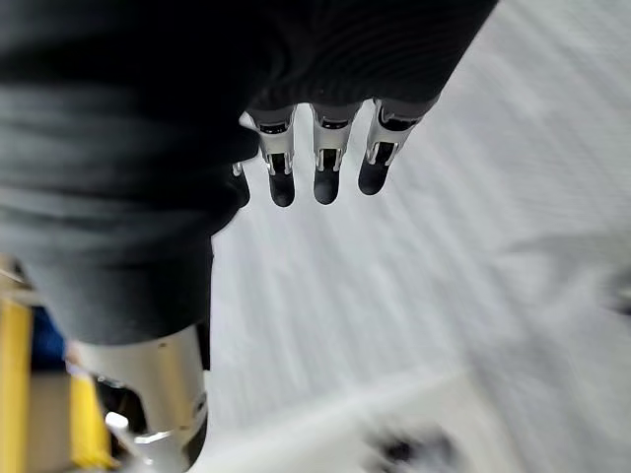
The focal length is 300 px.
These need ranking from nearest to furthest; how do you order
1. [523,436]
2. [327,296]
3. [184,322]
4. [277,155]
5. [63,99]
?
1. [63,99]
2. [184,322]
3. [277,155]
4. [523,436]
5. [327,296]

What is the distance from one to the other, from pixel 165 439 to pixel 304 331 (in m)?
0.870

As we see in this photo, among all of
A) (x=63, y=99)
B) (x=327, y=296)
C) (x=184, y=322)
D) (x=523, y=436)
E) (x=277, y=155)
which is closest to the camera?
(x=63, y=99)

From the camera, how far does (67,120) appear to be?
4.1 cm

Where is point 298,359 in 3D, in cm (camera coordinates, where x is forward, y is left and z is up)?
(93.7, 2.3, -35.3)

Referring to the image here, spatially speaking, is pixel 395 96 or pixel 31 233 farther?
pixel 395 96

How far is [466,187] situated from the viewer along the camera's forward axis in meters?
0.556

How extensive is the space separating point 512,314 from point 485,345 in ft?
0.239

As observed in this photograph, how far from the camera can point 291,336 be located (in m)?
0.965

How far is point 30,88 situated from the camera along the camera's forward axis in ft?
0.124

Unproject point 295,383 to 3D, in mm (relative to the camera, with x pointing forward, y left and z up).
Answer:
(943, 32, -433)

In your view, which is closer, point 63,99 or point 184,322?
point 63,99

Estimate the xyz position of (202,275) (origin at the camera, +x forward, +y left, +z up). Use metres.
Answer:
(0.061, 0.021, -0.006)

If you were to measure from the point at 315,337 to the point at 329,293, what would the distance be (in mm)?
148

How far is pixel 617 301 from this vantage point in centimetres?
40.2

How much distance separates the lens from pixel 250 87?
5.2 cm

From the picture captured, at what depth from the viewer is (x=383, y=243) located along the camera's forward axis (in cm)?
69.7

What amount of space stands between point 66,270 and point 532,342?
23.94 inches

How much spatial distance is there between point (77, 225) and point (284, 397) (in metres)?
1.066

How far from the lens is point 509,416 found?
0.494 metres

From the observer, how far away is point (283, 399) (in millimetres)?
990

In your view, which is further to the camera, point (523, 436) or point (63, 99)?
point (523, 436)

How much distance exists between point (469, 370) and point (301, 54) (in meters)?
0.636
